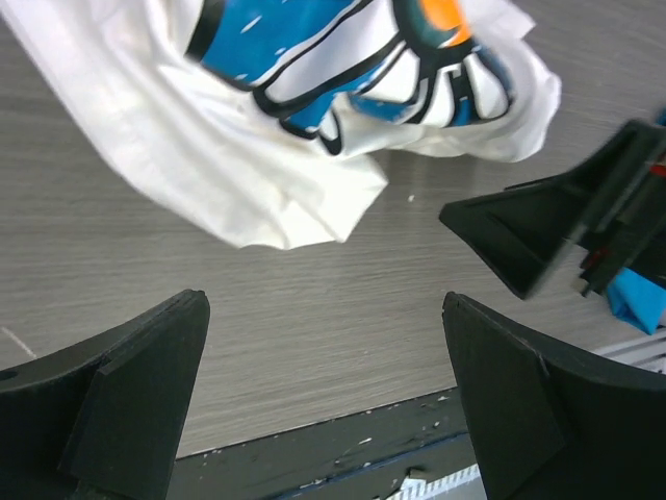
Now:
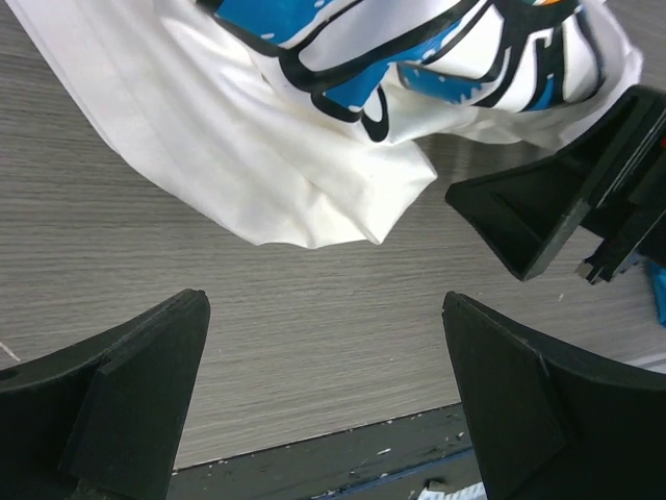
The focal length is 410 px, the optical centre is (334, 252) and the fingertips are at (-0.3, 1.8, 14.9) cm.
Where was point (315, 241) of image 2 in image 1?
[290, 241]
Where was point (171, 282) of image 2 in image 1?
[166, 285]
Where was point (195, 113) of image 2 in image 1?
[184, 139]
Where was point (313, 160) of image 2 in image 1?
[283, 173]
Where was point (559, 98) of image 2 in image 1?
[475, 115]
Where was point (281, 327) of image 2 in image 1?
[264, 324]
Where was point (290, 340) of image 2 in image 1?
[273, 335]
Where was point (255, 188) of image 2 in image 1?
[237, 199]
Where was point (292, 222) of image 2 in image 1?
[269, 226]
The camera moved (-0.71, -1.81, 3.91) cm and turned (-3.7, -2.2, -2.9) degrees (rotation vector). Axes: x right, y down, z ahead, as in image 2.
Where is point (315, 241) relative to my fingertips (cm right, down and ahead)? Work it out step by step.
In image 1: (290, 241)
Lens distortion: small
Without the rotation = (290, 241) rotated by (3.7, 2.2, 2.9) degrees = (307, 213)
Parallax in y = 213 - 241 = -28 px
Pixels from centre = 213 - 252 = -39 px
Depth = (focal length × move down - pixels from centre × move ahead) / parallax = (410 × (-1.81) - (-39) × 3.91) / (-28) = (-742.1 - (-152.49)) / (-28) = -589.61 / (-28) = 21.1 cm
Right of the camera = (x - centre x) × depth / focal length = (315 - 334) × 21.1 / 410 = -1.0 cm
Down from the camera = (y - centre y) × depth / focal length = (241 - 252) × 21.1 / 410 = -0.6 cm
From the fingertips = (right, down, depth) - fingertips = (-1.0, -0.6, 21.1) - (-0.3, 1.8, 14.9) = (-0.7, -2.4, 6.2) cm
Between the fingers? no
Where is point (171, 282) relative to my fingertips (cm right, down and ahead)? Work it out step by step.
In image 1: (166, 285)
Lens distortion: small
Without the rotation = (166, 285) rotated by (3.7, 2.2, 2.9) degrees = (184, 250)
Parallax in y = 250 - 282 = -32 px
Pixels from centre = 250 - 252 = -2 px
Depth = (focal length × move down - pixels from centre × move ahead) / parallax = (410 × (-1.81) - (-2) × 3.91) / (-32) = (-742.1 - (-7.82)) / (-32) = -734.28 / (-32) = 22.9 cm
Right of the camera = (x - centre x) × depth / focal length = (171 - 334) × 22.9 / 410 = -9.1 cm
Down from the camera = (y - centre y) × depth / focal length = (282 - 252) × 22.9 / 410 = 1.7 cm
From the fingertips = (right, down, depth) - fingertips = (-9.1, 1.7, 22.9) - (-0.3, 1.8, 14.9) = (-8.8, -0.1, 8.0) cm
Between the fingers? no
